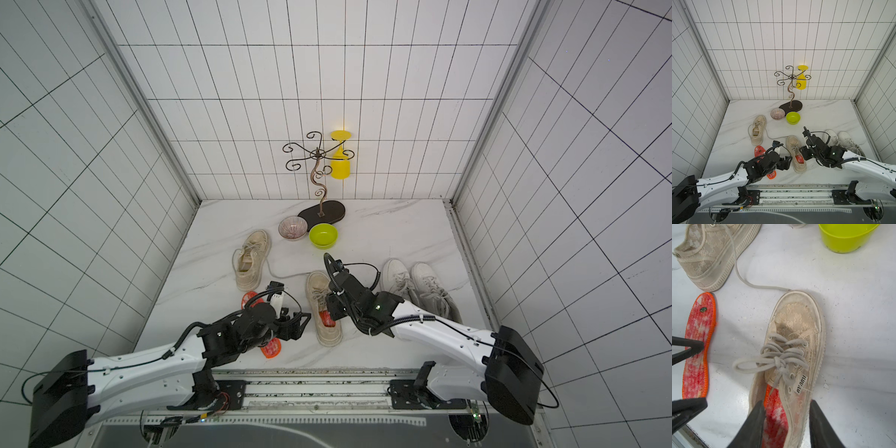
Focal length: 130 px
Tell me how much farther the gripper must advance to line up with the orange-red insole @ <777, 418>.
4.2cm more.
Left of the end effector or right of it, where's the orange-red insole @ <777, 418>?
Left, judging by the image.
